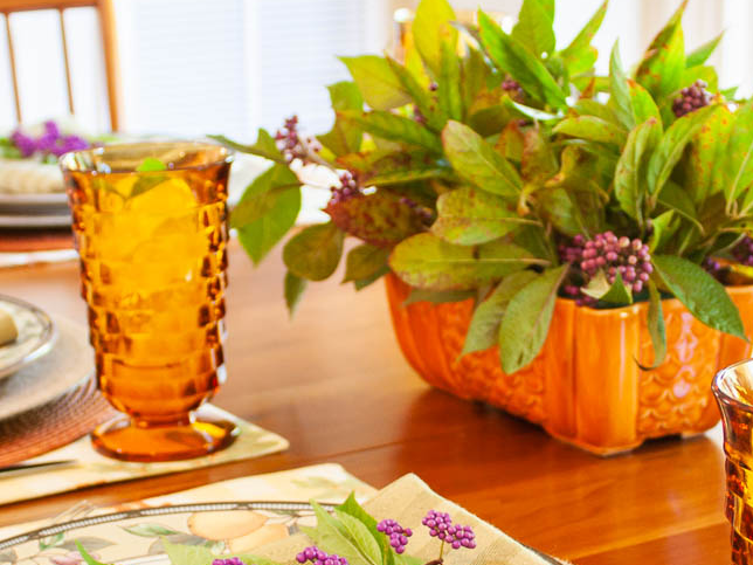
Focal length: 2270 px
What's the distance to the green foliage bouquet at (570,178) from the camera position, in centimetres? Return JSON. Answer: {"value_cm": 102.4}
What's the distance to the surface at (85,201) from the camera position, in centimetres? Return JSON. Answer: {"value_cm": 106.2}
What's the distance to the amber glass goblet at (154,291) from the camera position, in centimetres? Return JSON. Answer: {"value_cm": 107.3}
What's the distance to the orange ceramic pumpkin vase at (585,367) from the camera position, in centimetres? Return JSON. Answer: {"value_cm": 106.5}
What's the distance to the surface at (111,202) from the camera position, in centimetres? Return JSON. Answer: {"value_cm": 105.9}
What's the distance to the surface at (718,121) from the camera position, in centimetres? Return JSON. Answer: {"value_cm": 101.8}
